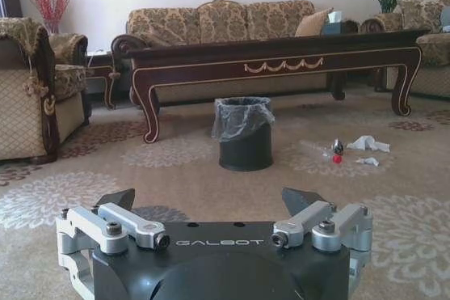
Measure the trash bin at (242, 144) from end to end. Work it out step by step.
True size ≈ 31.5 cm
Edge pixels: (241, 170), (244, 97)
Size in pixels = √((244 - 241)² + (170 - 97)²) = 73 px
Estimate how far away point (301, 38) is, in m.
1.652
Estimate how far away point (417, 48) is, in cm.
180.4
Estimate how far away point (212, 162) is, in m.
1.368
